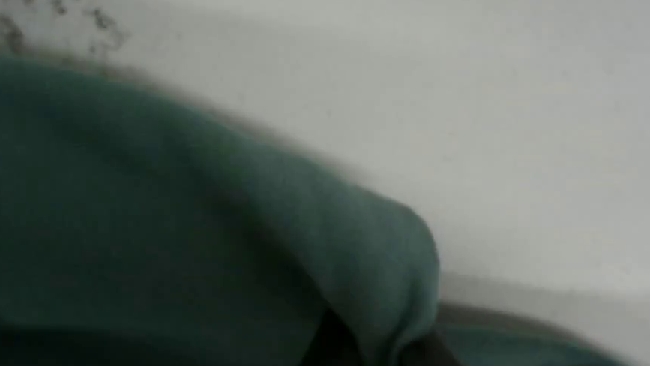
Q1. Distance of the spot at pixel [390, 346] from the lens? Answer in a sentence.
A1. In camera coordinates, the spot at pixel [390, 346] has a depth of 4.0 inches.

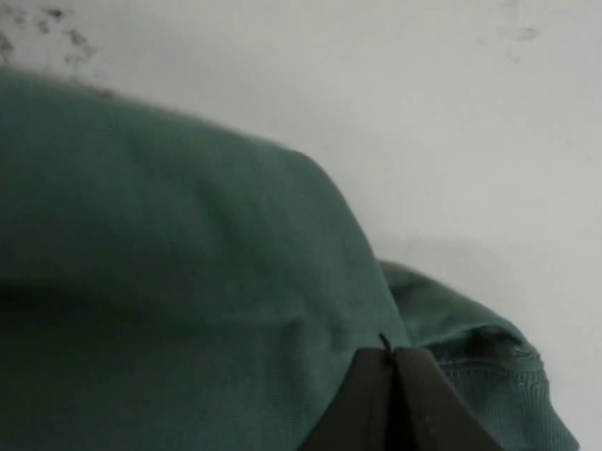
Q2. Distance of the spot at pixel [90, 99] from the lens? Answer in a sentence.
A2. In camera coordinates, the spot at pixel [90, 99] has a depth of 6.6 inches.

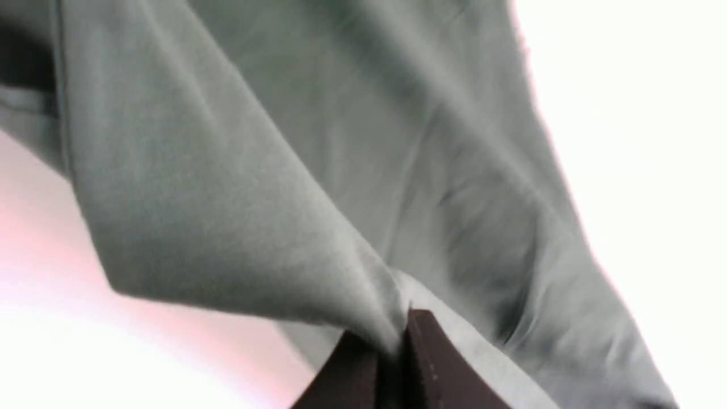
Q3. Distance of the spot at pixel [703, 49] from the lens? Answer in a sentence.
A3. In camera coordinates, the spot at pixel [703, 49] has a depth of 14.5 inches.

